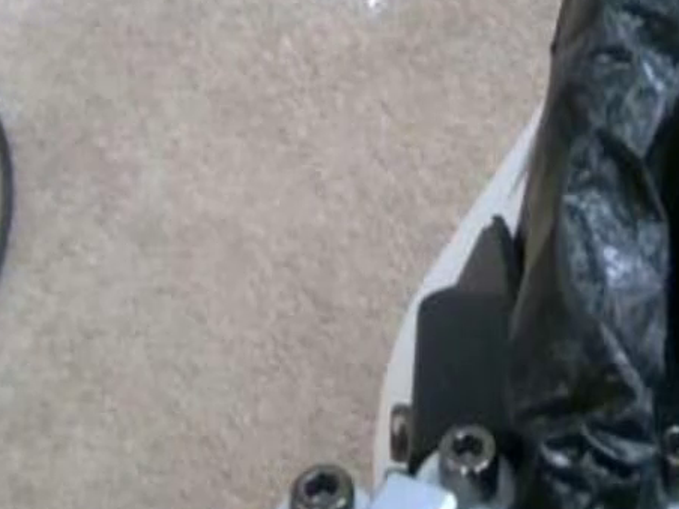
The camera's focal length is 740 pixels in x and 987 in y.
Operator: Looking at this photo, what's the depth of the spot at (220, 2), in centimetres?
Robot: 57.8cm, roughly.
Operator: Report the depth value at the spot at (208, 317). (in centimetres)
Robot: I'd say 47.3cm.
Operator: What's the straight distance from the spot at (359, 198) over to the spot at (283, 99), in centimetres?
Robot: About 8.1cm, straight-line.
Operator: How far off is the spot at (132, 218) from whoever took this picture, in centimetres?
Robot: 49.5cm or so.
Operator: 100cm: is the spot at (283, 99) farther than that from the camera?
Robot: no
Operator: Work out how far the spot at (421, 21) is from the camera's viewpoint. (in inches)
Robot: Somewhere near 23.6in.
